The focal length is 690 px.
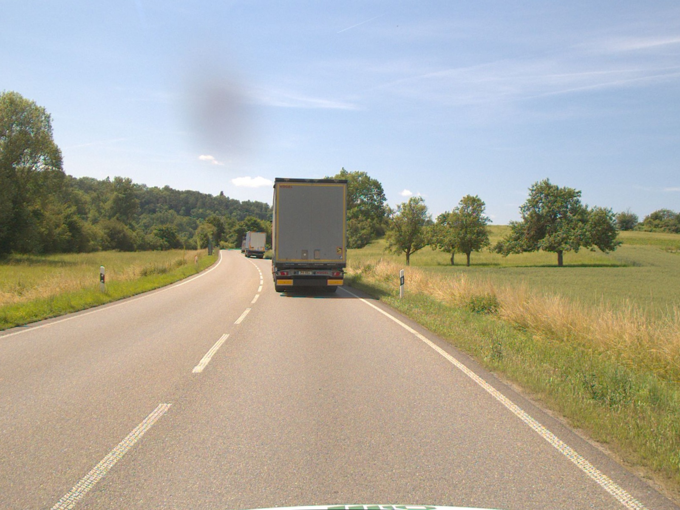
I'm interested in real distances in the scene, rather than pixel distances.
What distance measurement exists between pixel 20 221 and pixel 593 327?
205ft

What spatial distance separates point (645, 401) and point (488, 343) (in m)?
4.72

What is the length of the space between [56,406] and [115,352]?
357 cm

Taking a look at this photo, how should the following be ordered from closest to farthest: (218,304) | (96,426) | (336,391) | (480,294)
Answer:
(96,426) → (336,391) → (480,294) → (218,304)

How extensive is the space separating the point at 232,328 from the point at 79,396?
22.0 feet

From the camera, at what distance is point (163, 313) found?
55.5 feet

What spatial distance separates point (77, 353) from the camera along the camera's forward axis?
10.2 metres

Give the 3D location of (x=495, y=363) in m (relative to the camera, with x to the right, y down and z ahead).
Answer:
(2.20, 1.47, 9.73)

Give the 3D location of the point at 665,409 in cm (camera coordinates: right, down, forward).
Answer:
(322, 145, 675)

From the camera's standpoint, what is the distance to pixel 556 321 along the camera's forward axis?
12325mm

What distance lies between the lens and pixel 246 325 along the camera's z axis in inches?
570

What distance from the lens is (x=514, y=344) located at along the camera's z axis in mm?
11504

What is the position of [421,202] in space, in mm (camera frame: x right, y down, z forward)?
(7460, -4601, 62382)

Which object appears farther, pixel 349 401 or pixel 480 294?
pixel 480 294

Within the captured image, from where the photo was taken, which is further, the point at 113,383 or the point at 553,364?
the point at 553,364

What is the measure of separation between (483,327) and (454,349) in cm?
278

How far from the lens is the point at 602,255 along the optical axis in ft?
231

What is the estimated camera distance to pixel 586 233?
55.6 metres

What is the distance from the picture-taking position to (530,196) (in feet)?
197

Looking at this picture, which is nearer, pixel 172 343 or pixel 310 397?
pixel 310 397

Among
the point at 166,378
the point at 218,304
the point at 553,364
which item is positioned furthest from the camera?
the point at 218,304

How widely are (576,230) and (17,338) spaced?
51075mm

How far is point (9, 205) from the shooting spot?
188 feet
